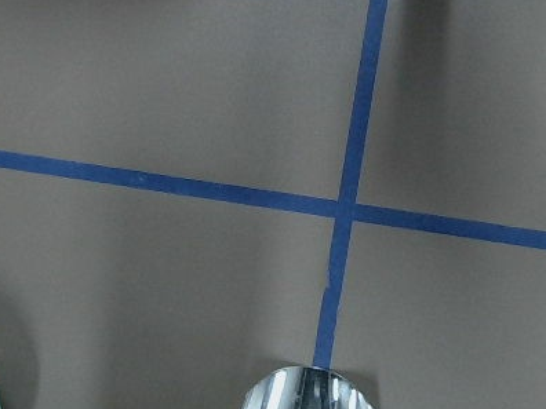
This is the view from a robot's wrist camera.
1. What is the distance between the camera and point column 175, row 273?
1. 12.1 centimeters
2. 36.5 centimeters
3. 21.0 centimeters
2
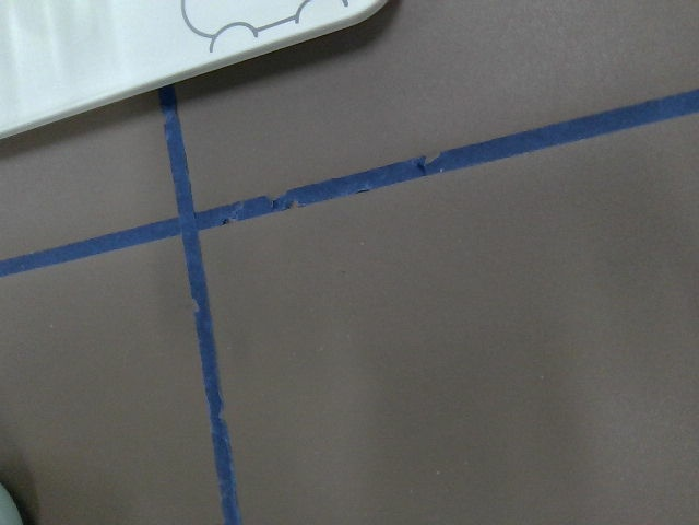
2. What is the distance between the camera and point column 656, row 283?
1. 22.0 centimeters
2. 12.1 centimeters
1
